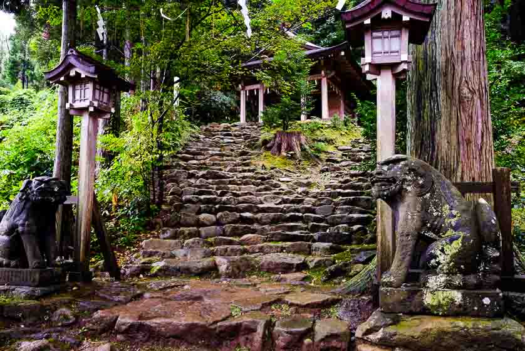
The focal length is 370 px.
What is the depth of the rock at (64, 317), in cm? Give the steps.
Edges: (50, 317), (75, 317)
Real size ~ 26.7 cm
Size in the image = 75 - 50 = 25 px
Depth = focal length * real size / size in the image = 370 * 26.7 / 25 = 395.2 cm
